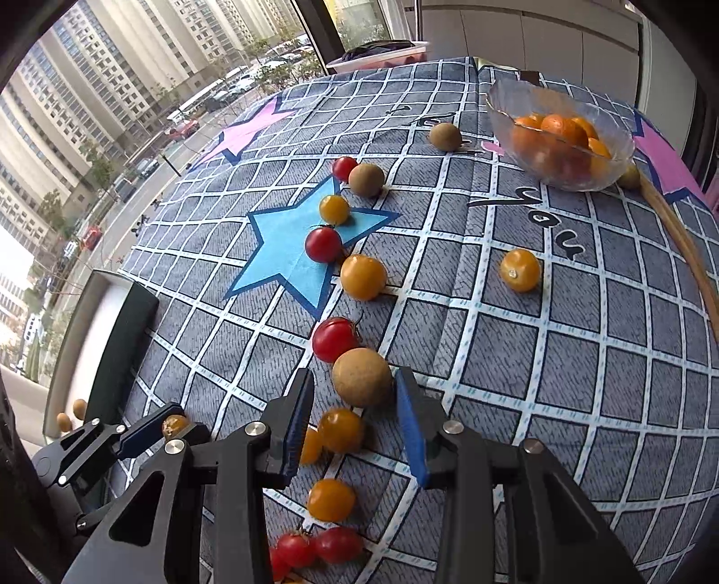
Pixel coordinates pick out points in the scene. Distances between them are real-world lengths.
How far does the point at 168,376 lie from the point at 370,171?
0.214m

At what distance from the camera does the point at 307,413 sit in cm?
10.1

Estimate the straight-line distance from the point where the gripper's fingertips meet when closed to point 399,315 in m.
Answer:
0.042

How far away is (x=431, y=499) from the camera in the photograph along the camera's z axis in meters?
0.097

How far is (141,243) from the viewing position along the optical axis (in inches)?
12.00

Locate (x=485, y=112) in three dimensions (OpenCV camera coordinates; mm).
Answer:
(132, -193, 201)

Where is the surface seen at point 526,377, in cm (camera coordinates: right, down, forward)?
(8.2, 3.3, 10.8)

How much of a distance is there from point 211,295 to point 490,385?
199 mm

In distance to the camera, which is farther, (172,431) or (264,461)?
(172,431)

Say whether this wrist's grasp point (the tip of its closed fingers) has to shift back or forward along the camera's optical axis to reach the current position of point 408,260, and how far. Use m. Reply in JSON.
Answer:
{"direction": "forward", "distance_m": 0.028}

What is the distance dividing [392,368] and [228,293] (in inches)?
5.25

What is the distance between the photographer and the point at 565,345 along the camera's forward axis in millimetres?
107

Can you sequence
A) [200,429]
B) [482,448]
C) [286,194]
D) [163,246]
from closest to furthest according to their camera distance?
[482,448] < [200,429] < [286,194] < [163,246]

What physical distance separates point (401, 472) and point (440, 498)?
0.073 ft

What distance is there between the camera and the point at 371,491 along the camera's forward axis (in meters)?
0.107

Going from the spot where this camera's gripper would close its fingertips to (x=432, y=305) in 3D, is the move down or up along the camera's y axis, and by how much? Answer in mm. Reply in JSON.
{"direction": "up", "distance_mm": 37}

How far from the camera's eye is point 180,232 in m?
0.270

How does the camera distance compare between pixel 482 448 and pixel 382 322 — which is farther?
pixel 382 322

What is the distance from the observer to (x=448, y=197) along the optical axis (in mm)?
170

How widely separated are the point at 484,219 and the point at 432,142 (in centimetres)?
9.1

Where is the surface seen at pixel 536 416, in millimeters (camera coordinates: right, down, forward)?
(84, 50, 99)

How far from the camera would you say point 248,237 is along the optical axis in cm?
21.5

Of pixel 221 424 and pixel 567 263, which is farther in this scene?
pixel 221 424

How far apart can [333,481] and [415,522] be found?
4.3cm

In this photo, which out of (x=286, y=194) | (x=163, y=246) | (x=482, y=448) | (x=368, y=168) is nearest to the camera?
(x=482, y=448)

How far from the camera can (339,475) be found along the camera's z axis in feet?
0.375

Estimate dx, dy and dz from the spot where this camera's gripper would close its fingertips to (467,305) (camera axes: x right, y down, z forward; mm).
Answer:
(57, -37, 4)
